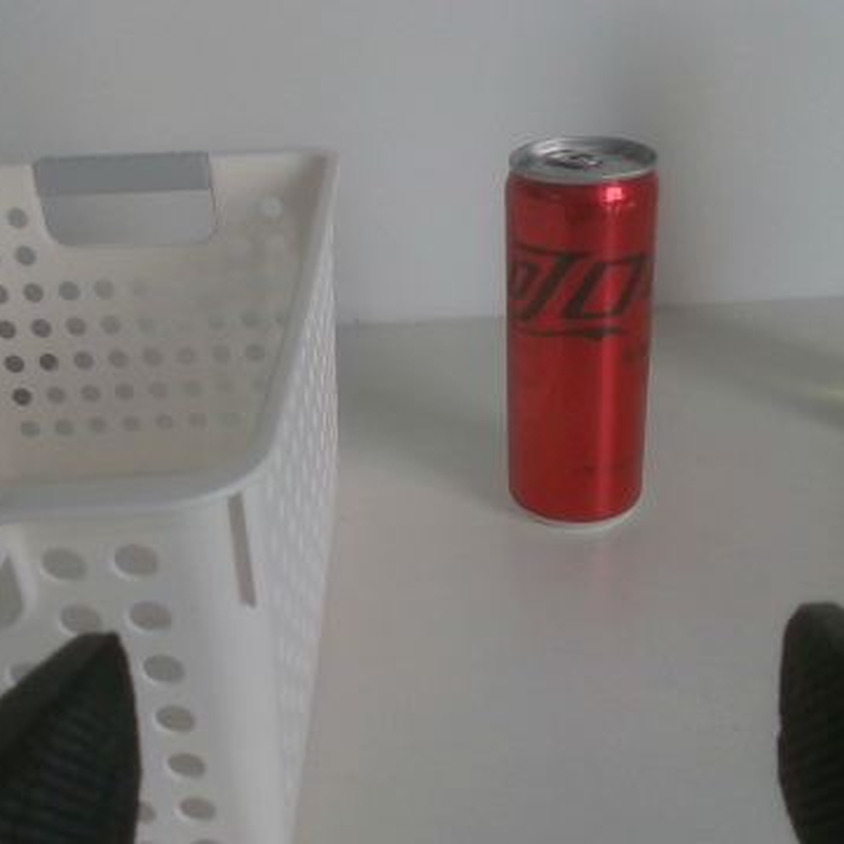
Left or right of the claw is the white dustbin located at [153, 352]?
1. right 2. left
2
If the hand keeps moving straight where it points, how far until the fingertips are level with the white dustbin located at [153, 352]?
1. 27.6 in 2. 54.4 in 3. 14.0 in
3
